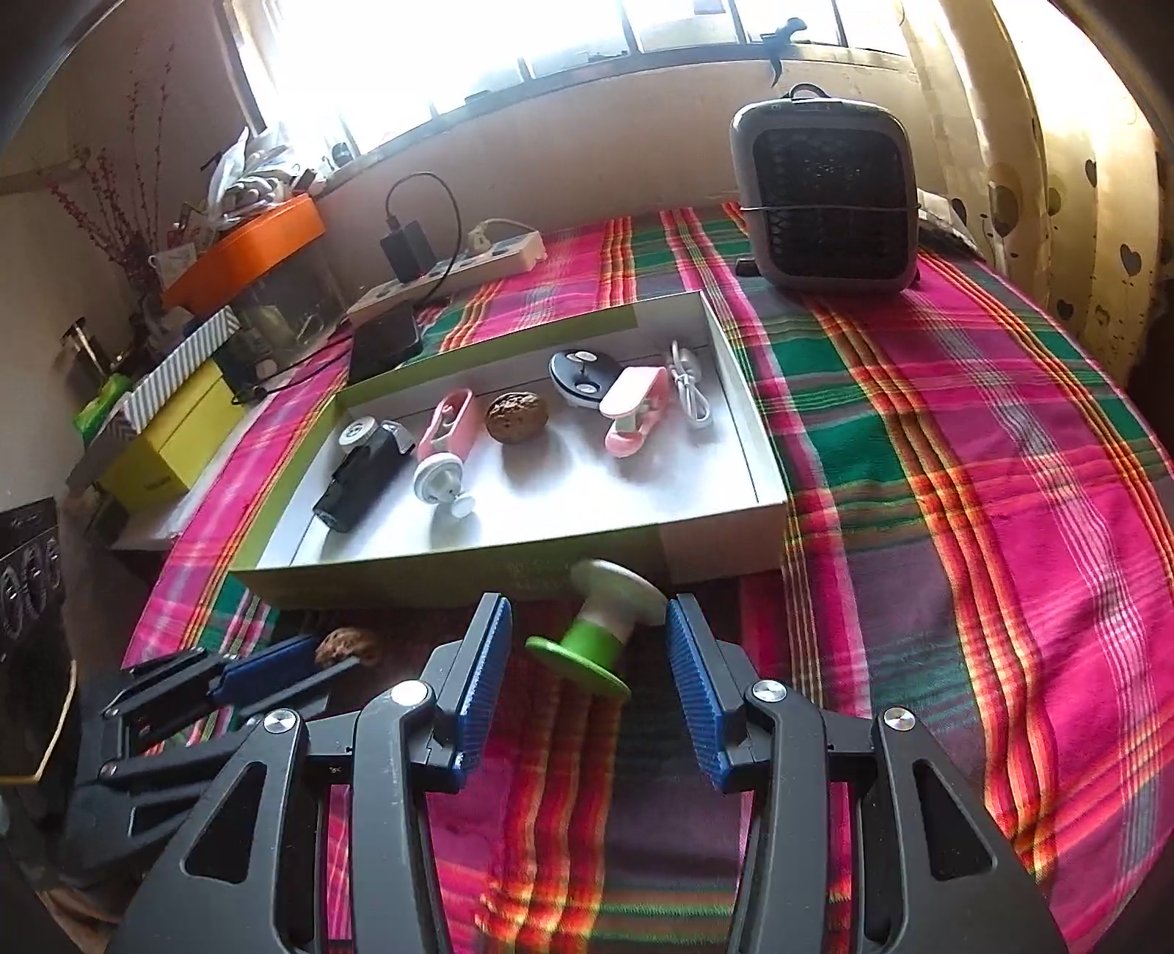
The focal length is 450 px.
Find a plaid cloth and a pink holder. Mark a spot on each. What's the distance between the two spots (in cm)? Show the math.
Plaid cloth: pixel (952, 475), depth ≈ 13.8 cm
Pink holder: pixel (637, 398), depth ≈ 18.0 cm
Offset across the image ≈ 13.1 cm
Depth offset = 18.0 - 13.8 = 4.2 cm
Total distance = sqrt(offset across the image^2 + depth offset^2) = sqrt(13.1^2 + 4.2^2) = 13.8 cm
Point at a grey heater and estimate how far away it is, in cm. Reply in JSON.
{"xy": [825, 170], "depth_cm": 18.4}
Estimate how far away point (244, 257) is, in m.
0.393
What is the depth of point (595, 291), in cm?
33.5
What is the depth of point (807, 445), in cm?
17.1
